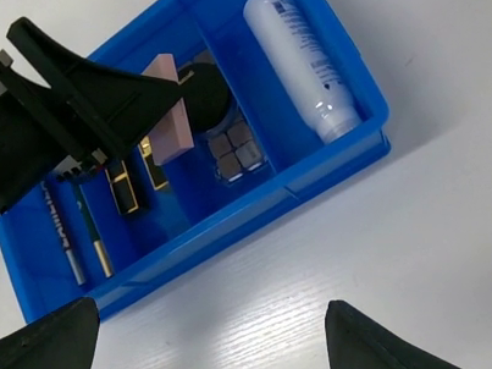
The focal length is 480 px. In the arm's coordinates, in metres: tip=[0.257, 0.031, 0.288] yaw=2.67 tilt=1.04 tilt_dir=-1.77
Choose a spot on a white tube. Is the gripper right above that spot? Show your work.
White tube: pixel (316, 88)
Spot straight below the gripper: (360, 306)
Gap right in the image ≈ -0.021 m
Gap up in the image ≈ 0.171 m
Image right, in the arm's axes = (cos(yaw), sin(yaw)) = (cos(2.67), sin(2.67)) = (-0.891, 0.454)
Image up, in the arm's axes = (-sin(yaw), cos(yaw)) = (-0.454, -0.891)
Move = gap right * image right + gap up * image up = -0.021 * (-0.891, 0.454) + 0.171 * (-0.454, -0.891) = (-0.059, -0.162) m
New position = tip + move = (0.257, 0.031) + (-0.059, -0.162) = (0.198, -0.131) m
Distance to move = sqrt((-0.059)^2 + (-0.162)^2) = 0.172 m
Lined up (within 0.02 m)? 0.172 >= 0.02, so no
